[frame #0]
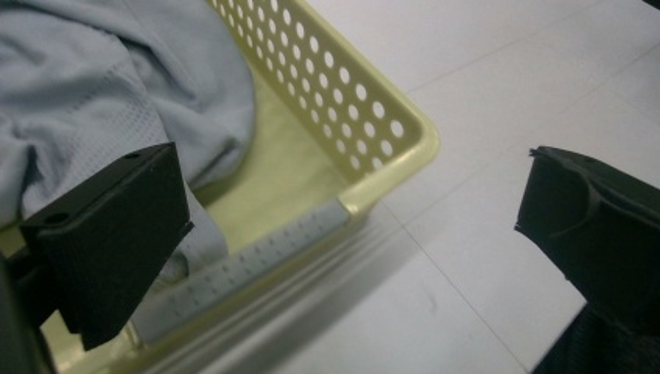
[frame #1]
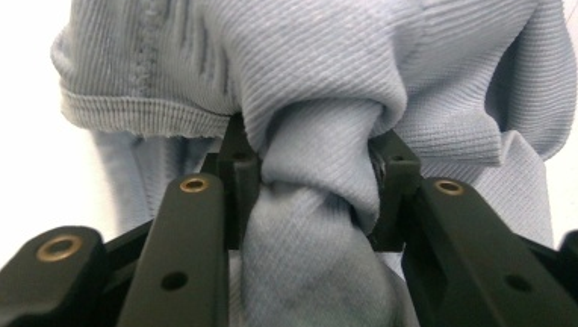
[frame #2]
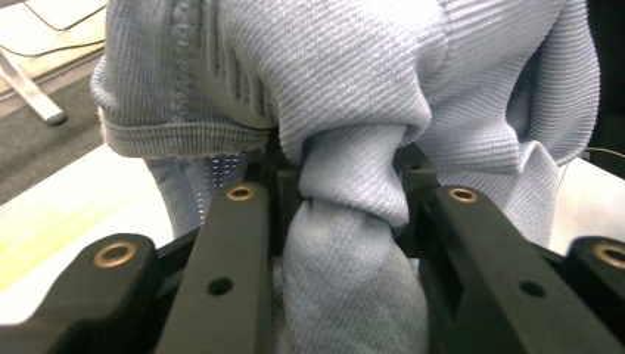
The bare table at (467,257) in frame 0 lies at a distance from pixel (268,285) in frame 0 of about 12.8 cm.
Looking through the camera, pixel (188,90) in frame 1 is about 9.8 cm away.
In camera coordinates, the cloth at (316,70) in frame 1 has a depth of 7.2 cm.
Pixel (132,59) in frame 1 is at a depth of 9.6 cm.
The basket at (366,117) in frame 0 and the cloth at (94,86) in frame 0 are 14.7 cm apart.
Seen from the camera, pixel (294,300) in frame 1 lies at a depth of 6.8 cm.
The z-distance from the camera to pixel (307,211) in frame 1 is 7.1 cm.
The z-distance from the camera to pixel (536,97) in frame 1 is 11.4 cm.
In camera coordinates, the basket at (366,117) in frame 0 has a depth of 19.1 cm.
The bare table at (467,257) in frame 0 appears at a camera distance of 22.0 cm.
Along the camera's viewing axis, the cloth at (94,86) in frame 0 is 17.7 cm out.
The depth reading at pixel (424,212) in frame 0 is 23.2 cm.
